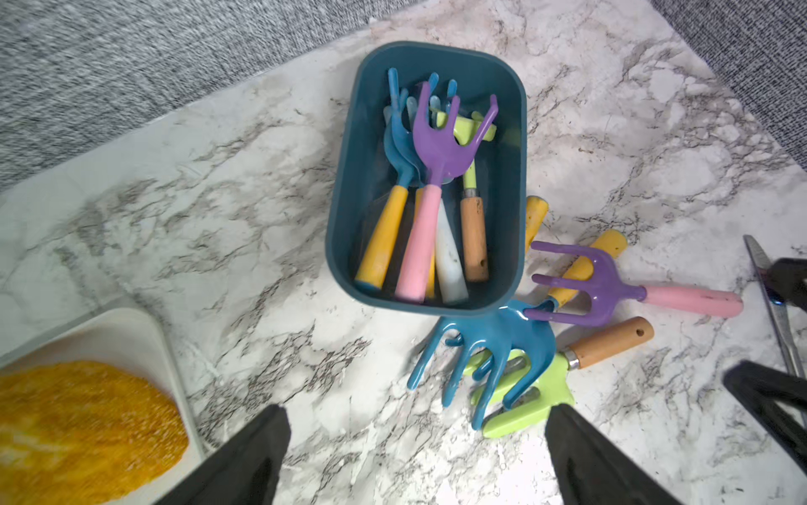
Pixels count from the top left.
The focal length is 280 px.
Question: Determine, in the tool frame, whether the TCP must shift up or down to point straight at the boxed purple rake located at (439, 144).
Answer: It's up in the gripper's frame.

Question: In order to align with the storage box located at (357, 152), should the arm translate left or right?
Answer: It's left for the storage box located at (357, 152).

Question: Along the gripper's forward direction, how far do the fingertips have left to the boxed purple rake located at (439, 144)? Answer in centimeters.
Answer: About 21.0 cm.

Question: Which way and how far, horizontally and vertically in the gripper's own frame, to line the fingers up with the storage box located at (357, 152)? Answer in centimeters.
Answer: It's 5.0 cm left and 5.0 cm up.

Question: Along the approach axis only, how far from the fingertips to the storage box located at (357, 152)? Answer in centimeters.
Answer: 21.0 cm.

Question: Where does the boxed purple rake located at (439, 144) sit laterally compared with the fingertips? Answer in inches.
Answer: It's 1.0 in right.

